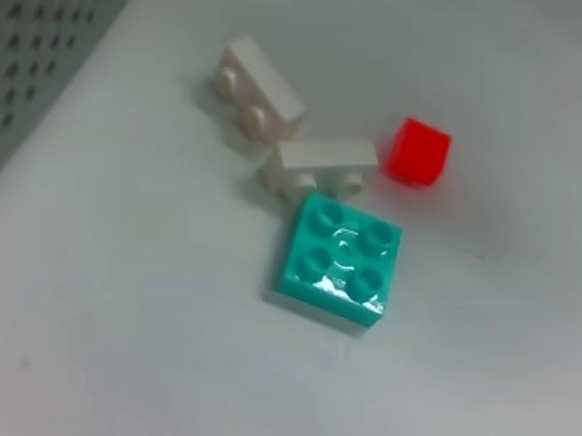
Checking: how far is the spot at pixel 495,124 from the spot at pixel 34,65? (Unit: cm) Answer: ~16.8cm
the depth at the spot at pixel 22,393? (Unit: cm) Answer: ~23.7cm
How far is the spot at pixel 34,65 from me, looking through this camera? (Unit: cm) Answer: ~22.7cm
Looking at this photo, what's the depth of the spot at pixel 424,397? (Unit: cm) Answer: ~27.4cm
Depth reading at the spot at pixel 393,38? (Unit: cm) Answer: ~33.5cm
